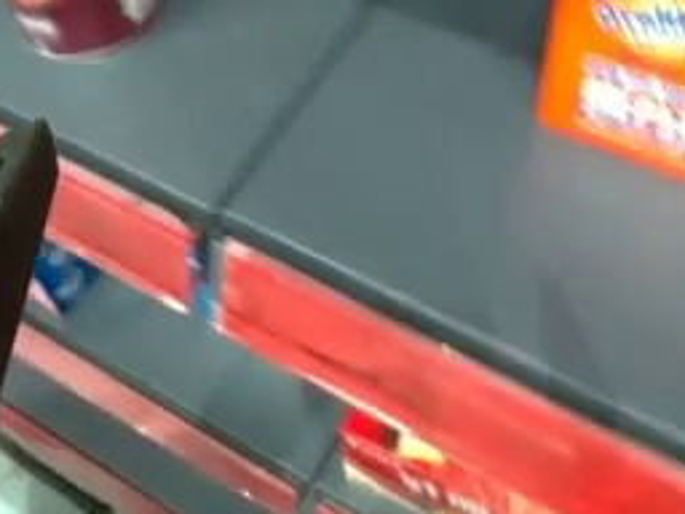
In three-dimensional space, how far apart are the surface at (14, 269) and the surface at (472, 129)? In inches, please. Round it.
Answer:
about 10 in
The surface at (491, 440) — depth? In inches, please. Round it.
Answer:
about 12 in
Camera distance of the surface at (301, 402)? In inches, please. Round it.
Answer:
about 28 in
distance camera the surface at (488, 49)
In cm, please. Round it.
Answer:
about 36 cm
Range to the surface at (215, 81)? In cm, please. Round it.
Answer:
about 36 cm
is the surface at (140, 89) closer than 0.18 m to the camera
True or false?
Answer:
false
